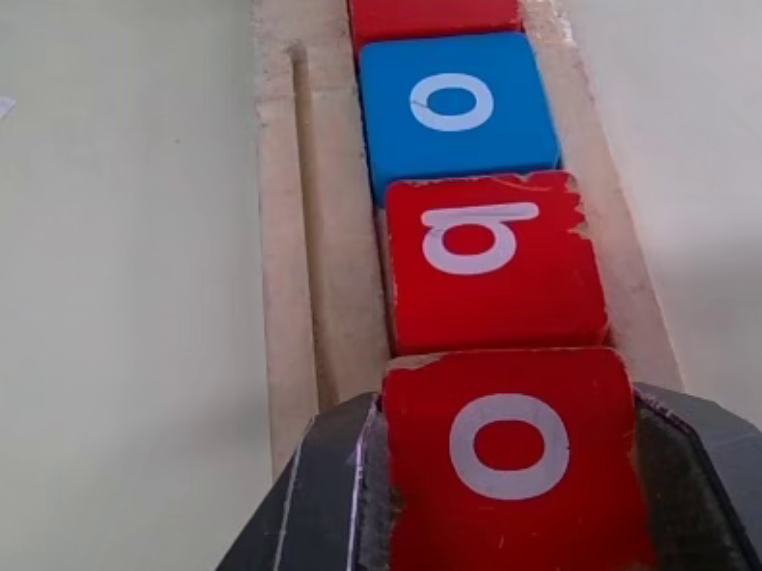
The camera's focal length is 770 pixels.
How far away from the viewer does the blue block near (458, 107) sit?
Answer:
12.8 cm
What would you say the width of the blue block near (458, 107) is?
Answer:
3.1 cm
